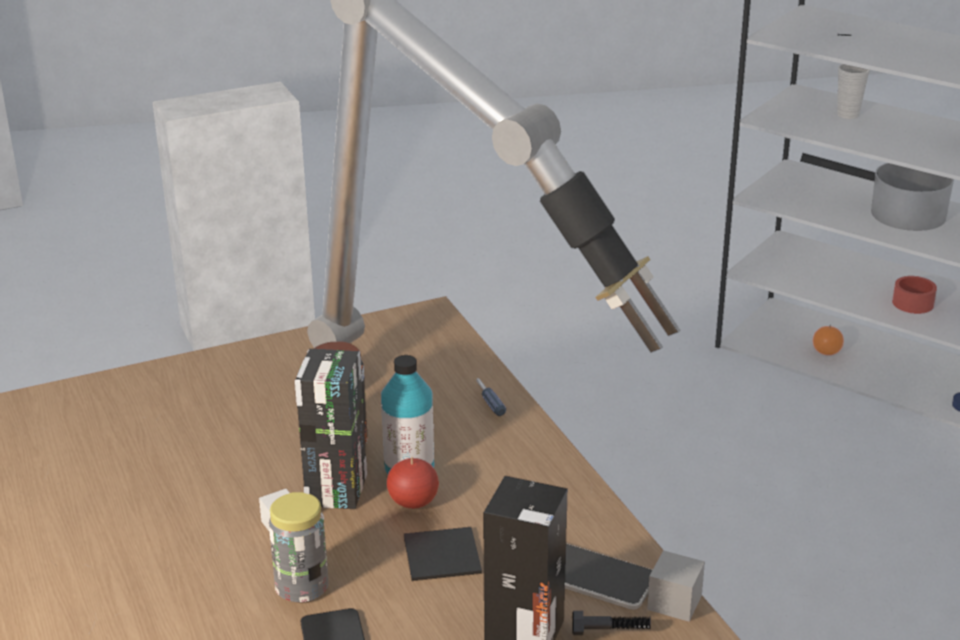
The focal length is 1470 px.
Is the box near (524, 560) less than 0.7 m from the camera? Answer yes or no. No
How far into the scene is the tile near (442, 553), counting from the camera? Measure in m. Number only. 1.82
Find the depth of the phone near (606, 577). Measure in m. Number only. 1.77
